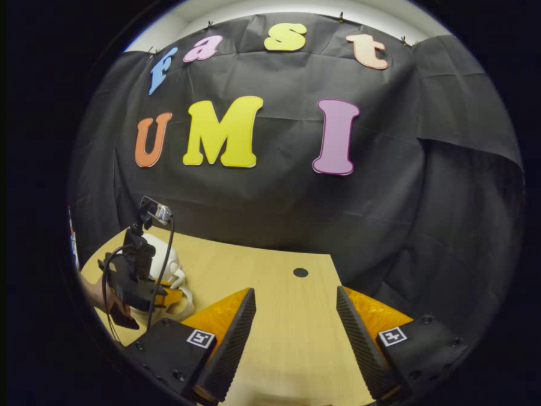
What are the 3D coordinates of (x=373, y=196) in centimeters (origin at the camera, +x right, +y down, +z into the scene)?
(43.4, -4.1, 75.6)

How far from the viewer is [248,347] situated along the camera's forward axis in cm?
34.1

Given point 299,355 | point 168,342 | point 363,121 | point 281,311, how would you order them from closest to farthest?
point 168,342 < point 299,355 < point 281,311 < point 363,121

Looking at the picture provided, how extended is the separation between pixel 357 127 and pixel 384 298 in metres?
1.004

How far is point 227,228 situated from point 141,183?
0.541 meters

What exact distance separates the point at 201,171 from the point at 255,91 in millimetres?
448

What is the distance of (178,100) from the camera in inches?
29.72

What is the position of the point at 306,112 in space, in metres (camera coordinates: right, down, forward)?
(0.132, -0.411, 0.697)

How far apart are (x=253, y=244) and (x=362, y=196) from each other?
53.2 centimetres

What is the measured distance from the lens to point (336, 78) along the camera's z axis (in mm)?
645

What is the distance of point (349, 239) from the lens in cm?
80.7

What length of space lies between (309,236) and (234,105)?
712mm

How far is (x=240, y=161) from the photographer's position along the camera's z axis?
2.568 ft

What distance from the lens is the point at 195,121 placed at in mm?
767

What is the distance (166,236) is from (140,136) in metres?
0.598

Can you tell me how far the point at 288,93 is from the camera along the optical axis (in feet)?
2.264

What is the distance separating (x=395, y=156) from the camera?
2.318 feet

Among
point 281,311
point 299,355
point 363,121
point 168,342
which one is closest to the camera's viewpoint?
point 168,342

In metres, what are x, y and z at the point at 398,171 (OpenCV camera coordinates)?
(0.548, -0.173, 0.721)

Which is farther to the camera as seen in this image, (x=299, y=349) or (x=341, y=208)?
(x=341, y=208)

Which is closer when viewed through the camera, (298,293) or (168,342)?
(168,342)

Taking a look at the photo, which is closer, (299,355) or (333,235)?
(299,355)

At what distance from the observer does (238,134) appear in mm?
756
